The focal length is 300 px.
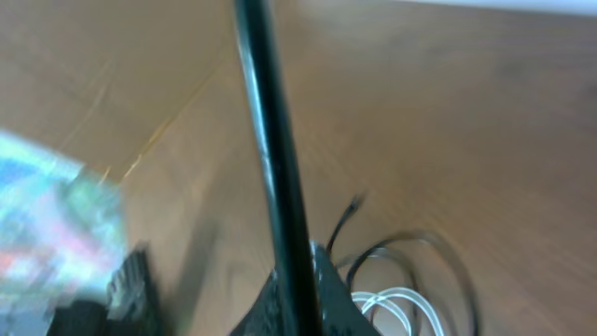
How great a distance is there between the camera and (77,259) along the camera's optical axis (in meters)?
1.001

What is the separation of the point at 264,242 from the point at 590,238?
0.377m

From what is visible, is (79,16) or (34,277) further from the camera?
(34,277)

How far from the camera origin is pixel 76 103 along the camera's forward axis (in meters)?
0.784

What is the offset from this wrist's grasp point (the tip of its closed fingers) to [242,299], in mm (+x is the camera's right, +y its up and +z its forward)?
(-79, -163, 355)

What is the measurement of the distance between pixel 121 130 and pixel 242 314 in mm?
682

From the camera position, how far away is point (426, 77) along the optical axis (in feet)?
1.455

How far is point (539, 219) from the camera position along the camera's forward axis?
0.288 metres

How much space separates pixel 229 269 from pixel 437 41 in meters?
0.485

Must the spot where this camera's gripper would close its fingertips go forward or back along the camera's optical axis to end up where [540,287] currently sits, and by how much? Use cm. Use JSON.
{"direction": "forward", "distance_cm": 17.0}

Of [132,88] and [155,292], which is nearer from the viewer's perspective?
[155,292]

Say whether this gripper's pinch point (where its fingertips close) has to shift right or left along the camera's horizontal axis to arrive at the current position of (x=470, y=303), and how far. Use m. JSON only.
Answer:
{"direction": "right", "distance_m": 0.169}

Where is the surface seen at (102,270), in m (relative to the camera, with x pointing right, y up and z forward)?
(-0.684, -0.366, 1.061)

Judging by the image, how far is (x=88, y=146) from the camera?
844 mm

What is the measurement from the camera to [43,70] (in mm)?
720

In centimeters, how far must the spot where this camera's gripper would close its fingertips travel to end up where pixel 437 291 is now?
27.6

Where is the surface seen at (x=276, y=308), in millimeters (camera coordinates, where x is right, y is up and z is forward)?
(-4, -30, 63)

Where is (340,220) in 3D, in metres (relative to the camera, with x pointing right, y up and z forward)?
(0.061, -0.074, 0.415)

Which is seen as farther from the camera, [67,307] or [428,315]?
[67,307]

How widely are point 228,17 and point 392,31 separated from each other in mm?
522

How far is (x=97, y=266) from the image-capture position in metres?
1.047

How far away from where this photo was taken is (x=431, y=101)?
41.9 centimetres

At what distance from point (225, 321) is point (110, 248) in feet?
2.618

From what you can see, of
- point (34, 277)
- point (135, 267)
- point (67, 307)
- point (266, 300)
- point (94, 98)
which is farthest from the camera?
point (34, 277)

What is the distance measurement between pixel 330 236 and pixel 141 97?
71.2 centimetres

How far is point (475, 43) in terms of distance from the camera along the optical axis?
0.421 metres

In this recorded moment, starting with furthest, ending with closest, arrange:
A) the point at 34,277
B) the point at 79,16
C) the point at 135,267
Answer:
the point at 34,277 → the point at 79,16 → the point at 135,267
